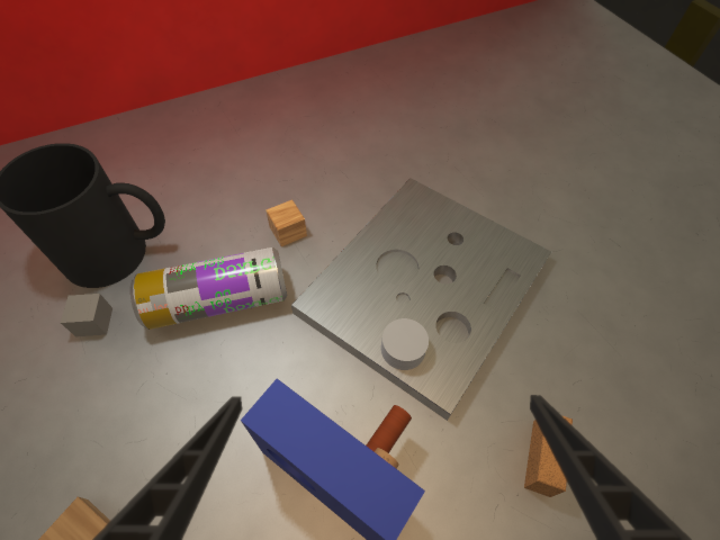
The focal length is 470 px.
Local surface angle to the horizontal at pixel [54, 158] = 90 degrees
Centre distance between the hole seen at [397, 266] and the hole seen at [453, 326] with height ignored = 8.3 cm
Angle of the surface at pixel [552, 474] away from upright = 90 degrees
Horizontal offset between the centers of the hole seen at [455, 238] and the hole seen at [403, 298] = 9.4 cm
